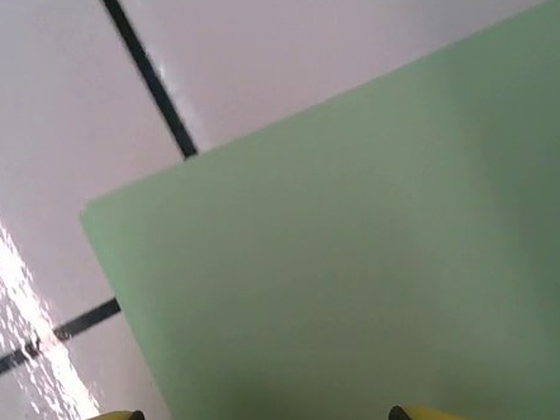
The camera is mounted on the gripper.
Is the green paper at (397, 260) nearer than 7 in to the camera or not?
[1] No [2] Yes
2
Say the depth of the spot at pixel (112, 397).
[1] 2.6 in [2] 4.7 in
2
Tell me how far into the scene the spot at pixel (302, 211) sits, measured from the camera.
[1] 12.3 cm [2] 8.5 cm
1
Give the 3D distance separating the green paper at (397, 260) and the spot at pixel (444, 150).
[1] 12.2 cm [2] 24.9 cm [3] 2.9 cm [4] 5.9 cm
3
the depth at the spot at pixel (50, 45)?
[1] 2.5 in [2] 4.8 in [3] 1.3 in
2
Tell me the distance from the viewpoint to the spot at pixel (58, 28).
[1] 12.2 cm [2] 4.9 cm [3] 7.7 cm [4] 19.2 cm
1
